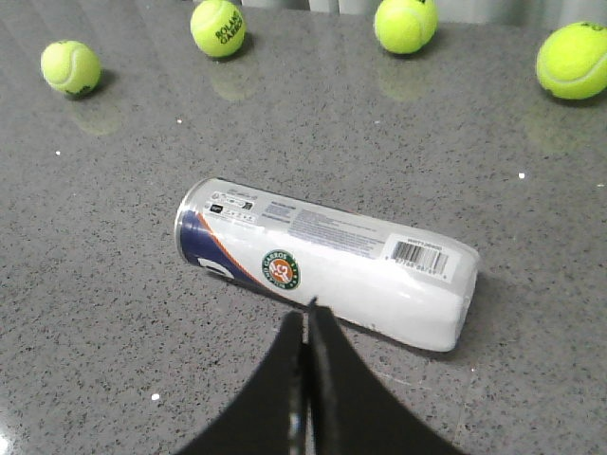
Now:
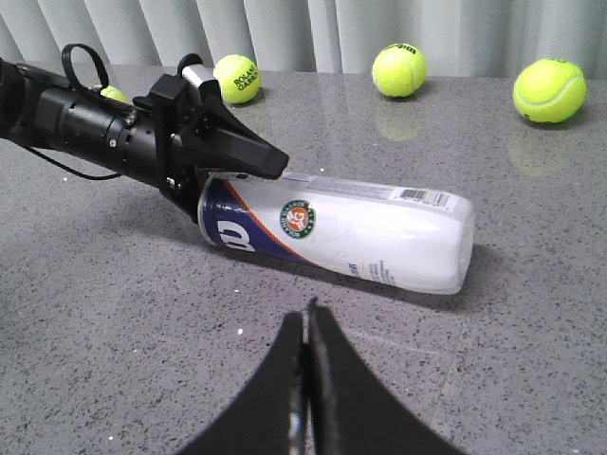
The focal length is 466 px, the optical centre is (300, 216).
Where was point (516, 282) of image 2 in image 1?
[530, 318]
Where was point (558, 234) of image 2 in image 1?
[577, 255]
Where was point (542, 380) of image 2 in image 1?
[553, 443]
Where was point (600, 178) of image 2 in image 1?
out of view
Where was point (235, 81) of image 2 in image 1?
[217, 34]
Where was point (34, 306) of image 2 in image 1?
[21, 329]
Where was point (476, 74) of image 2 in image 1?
[493, 20]
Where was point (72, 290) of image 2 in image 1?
[58, 311]
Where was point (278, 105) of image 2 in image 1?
[267, 60]
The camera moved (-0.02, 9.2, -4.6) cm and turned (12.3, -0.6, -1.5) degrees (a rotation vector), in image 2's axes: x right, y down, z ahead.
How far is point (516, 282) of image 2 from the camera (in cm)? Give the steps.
Same point in image 1: (530, 318)
Lens distortion: small
Without the rotation = (530, 318) rotated by (-12.3, 0.6, 1.5) degrees = (550, 438)
Shift in y = 438 - 282 = 156 px
Pixels from centre = 438 - 216 = 222 px
Depth = (focal length * move down - pixels from centre * move ahead) / shift = (466 * 9.2 - 222 * (-4.6)) / 156 = (4287.2 - (-1021.2)) / 156 = 5308.4 / 156 = 34.0 cm
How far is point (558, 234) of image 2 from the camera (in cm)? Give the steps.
Same point in image 1: (577, 255)
Lens distortion: small
Without the rotation = (577, 255) rotated by (-12.3, 0.6, 1.5) degrees = (594, 368)
Shift in y = 368 - 234 = 134 px
Pixels from centre = 368 - 216 = 152 px
Depth = (focal length * move down - pixels from centre * move ahead) / shift = (466 * 9.2 - 152 * (-4.6)) / 134 = (4287.2 - (-699.2)) / 134 = 4986.4 / 134 = 37.2 cm
